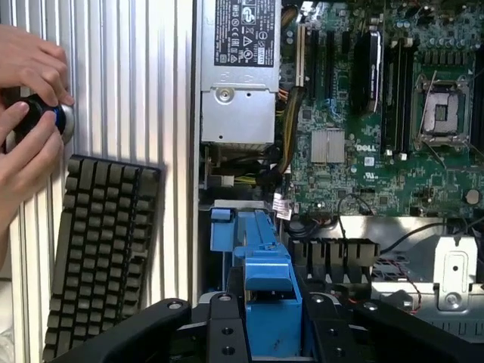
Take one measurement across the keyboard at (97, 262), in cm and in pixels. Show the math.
Physical size ≈ 12.1 cm
Endpoints: (56, 257), (145, 269)
Apparent size = √((145 − 56)² + (269 − 257)²) = 90 px
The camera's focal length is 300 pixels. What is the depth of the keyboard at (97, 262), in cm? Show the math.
Distance from the camera = focal length × physical size ÷ apparent size = 300 × 12.1 ÷ 90 = 40.3 cm
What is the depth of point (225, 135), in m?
0.257
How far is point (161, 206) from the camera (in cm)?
42.9
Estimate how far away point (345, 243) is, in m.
0.344
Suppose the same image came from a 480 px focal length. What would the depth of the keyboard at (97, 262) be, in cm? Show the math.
Distance from the camera = focal length × physical size ÷ apparent size = 480 × 12.1 ÷ 90 = 64.5 cm
